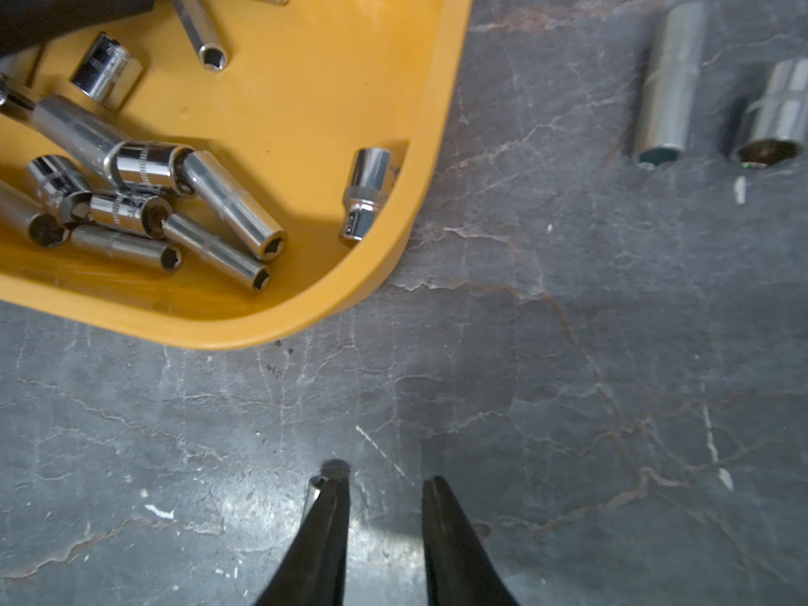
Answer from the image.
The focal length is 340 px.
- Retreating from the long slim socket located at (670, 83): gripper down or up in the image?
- Down
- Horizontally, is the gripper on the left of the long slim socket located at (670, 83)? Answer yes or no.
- Yes
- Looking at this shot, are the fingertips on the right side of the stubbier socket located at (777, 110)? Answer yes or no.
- No
